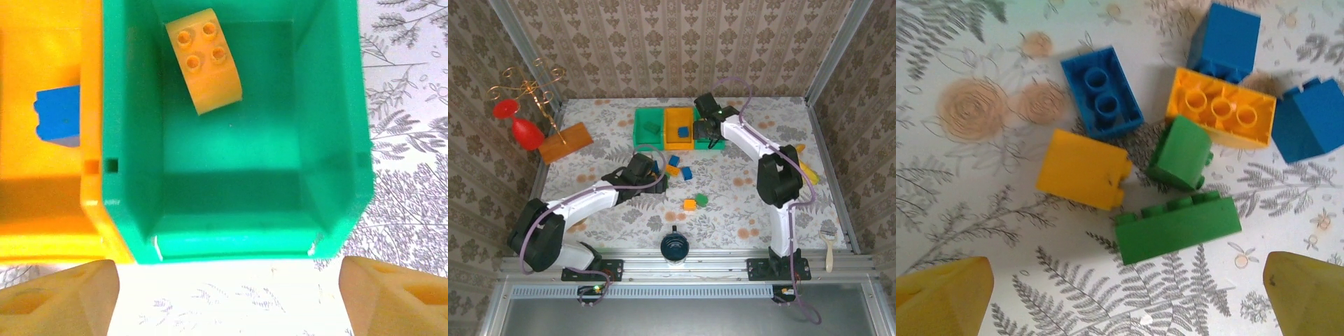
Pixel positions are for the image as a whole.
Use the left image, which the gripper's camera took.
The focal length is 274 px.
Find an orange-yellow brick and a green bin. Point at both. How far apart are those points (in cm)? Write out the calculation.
Orange-yellow brick: pixel (204, 61), depth ≈ 16.2 cm
Green bin: pixel (329, 140), depth ≈ 14.5 cm
Offset in the image plane ≈ 8.3 cm
Depth offset = 16.2 - 14.5 = 1.7 cm
Straight-line distance = √(offset in the image plane² + depth offset²) = √(8.3² + 1.7²) = 8.5 cm
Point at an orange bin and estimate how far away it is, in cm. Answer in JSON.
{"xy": [42, 238], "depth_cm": 15.5}
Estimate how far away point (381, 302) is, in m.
0.070
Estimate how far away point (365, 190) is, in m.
0.121
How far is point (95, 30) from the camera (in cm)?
12.7
